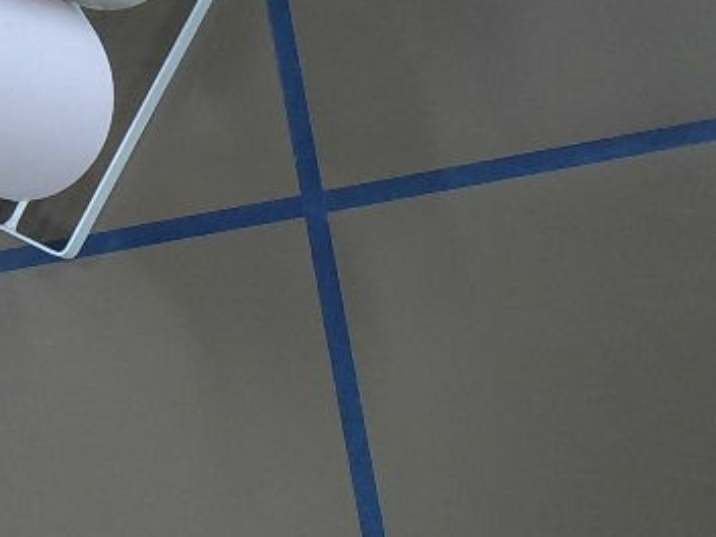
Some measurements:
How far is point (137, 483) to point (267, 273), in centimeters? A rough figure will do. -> 11
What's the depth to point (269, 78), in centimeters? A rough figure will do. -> 43
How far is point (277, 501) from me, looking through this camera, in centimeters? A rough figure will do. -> 41
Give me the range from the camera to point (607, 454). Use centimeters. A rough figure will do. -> 41
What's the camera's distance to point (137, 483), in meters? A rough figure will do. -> 0.41
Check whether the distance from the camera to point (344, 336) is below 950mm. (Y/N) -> Y
